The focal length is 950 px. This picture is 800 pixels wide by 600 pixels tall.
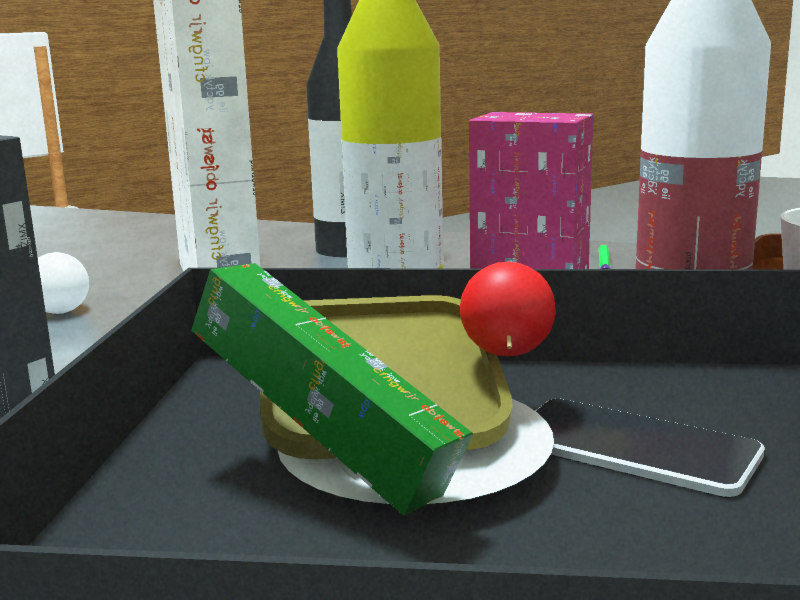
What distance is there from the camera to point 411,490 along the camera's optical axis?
1.552ft

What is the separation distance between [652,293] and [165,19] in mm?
497

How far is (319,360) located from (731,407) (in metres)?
0.300

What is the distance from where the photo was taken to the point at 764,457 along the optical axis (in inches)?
22.30

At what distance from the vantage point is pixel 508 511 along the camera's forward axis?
1.692 feet

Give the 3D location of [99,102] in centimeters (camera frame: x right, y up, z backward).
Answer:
(-99.1, 65.1, -313.8)

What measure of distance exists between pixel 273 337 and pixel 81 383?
0.413ft

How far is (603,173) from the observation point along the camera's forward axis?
4631 mm

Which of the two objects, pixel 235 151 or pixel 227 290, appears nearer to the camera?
pixel 227 290

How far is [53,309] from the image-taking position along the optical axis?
87.1cm

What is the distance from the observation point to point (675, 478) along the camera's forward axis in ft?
1.752

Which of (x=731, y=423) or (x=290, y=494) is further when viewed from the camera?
(x=731, y=423)

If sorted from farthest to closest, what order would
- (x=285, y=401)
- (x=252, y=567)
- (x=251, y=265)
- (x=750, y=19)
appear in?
(x=750, y=19), (x=251, y=265), (x=285, y=401), (x=252, y=567)

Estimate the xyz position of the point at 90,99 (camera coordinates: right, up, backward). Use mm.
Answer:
(-1014, 657, -3119)

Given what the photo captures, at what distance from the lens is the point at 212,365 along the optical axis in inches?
29.15

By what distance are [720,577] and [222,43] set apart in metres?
0.631

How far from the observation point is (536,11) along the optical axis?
13.616 feet
